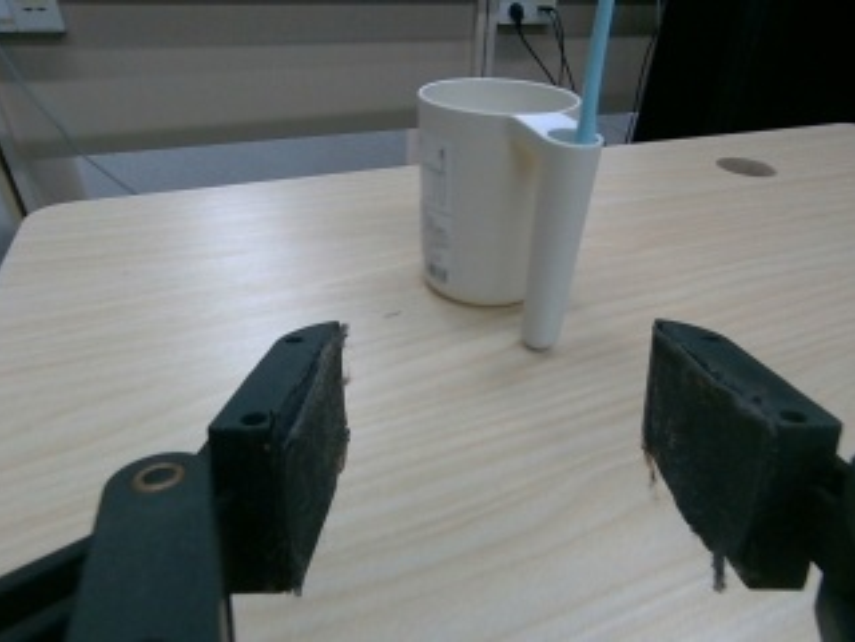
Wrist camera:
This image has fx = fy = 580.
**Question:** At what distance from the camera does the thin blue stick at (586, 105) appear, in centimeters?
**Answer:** The thin blue stick at (586, 105) sits about 21.1 cm away.

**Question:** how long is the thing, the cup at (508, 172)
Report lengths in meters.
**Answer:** I make the cup at (508, 172) about 0.116 m.

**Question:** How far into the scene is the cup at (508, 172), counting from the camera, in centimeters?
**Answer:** Maybe 25.1 cm.

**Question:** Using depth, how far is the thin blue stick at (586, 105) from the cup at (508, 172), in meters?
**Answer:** It's about 0.049 m.

